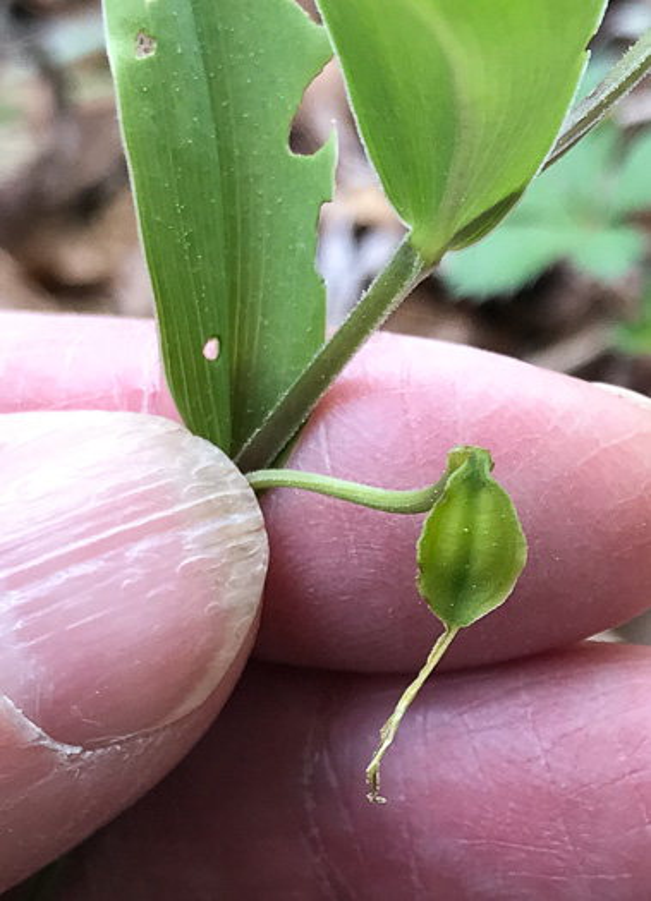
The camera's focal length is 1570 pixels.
Can you measure the plant stem near x=334, y=356 to the spot at pixel x=150, y=395?

27 mm

distance from camera to the plant stem near x=334, y=356?

86 mm

What depth would a depth sensor at the camera report for the spot at pixel x=476, y=646?

102 mm

Tell me the distance from the viewpoint to the green seed capsule.

71 mm

In three-dimensional space, how far apart are the spot at pixel x=322, y=165 and the green seed capsule near x=469, y=543?

27 mm

